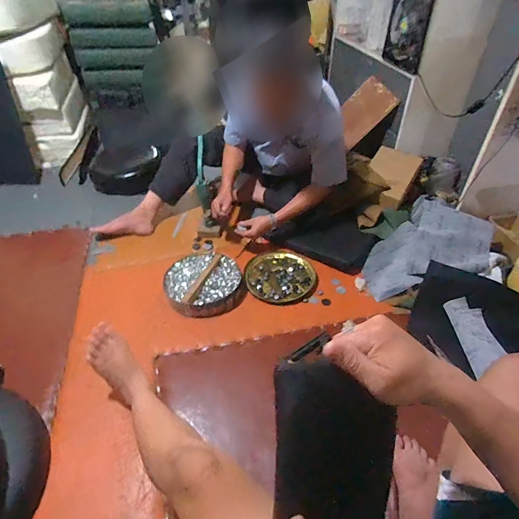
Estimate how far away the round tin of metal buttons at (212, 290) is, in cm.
119.3
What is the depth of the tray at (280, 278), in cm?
127.8
